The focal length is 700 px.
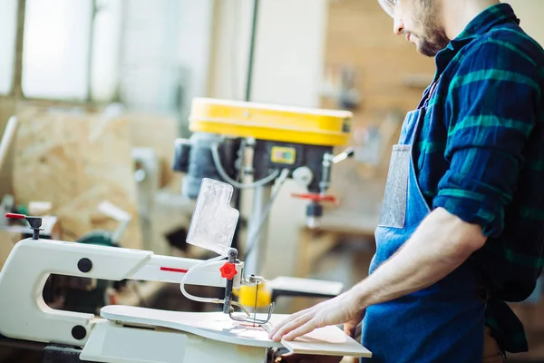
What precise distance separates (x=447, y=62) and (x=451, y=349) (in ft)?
1.80

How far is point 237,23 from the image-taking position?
17.6 feet

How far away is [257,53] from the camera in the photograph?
5.28 m

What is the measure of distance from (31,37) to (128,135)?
2.59 feet

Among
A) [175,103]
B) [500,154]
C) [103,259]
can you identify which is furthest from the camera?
[175,103]

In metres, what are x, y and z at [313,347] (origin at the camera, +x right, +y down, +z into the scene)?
(0.08, 0.31, 1.30)

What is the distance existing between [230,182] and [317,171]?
308mm

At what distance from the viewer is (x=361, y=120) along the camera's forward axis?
5164 millimetres

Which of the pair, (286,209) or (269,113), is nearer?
(269,113)

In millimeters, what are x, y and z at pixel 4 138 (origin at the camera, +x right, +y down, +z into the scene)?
(-918, -148, 2420)

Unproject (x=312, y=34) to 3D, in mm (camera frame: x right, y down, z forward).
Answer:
(298, -1082, 5203)

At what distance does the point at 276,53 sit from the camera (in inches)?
207

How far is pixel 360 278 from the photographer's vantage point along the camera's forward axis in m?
5.30

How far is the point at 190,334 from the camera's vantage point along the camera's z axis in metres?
1.39

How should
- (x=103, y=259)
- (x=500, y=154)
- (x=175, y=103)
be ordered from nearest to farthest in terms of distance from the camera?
(x=500, y=154) → (x=103, y=259) → (x=175, y=103)

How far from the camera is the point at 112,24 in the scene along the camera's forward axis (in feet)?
14.5

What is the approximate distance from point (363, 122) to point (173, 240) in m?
1.80

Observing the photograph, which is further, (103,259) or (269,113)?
(269,113)

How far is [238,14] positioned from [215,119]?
3.08 m

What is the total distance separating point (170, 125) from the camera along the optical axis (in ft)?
14.6

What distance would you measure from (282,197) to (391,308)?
12.6 ft

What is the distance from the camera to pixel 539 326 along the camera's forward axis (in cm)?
492

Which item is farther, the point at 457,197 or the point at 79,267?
the point at 79,267
